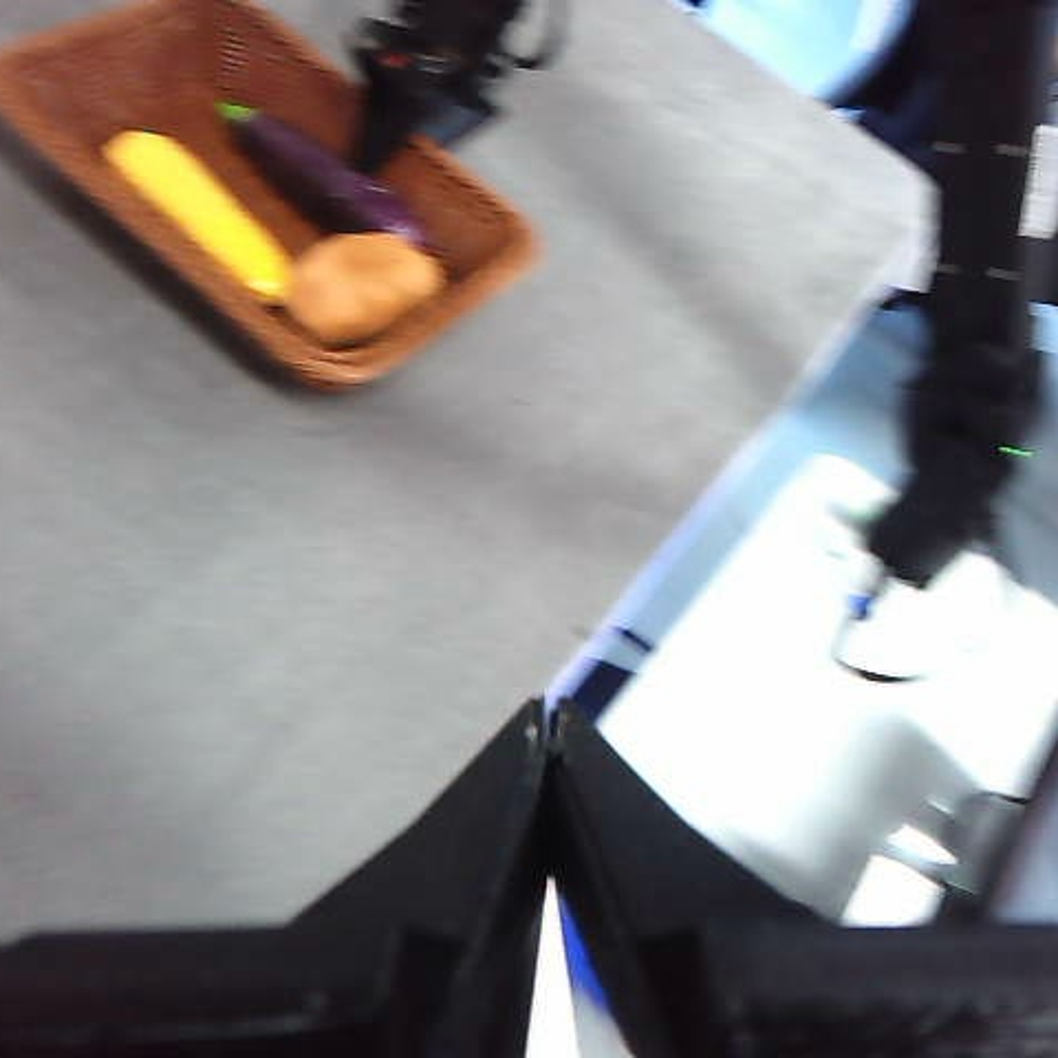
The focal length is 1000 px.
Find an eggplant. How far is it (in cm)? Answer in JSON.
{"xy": [338, 197], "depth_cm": 62.5}
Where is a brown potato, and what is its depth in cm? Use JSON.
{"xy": [351, 287], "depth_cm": 57.9}
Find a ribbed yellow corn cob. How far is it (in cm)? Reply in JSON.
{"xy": [157, 164], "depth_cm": 58.9}
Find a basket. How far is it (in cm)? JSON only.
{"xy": [150, 65], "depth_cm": 62.6}
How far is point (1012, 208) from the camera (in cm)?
48.1
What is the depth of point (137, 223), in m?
0.536
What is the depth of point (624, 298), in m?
0.703
